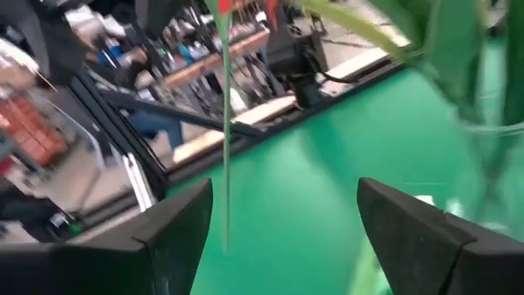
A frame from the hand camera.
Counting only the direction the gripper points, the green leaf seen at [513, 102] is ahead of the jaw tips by 2.2 inches.
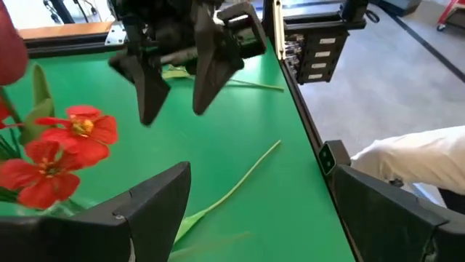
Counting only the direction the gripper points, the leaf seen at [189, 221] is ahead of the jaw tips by 7.7 inches.
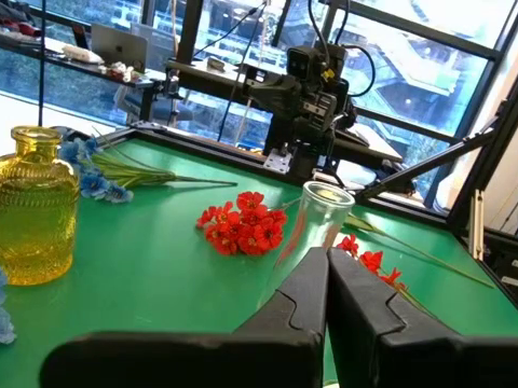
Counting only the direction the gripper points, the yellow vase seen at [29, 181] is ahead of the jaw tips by 6.7 inches.
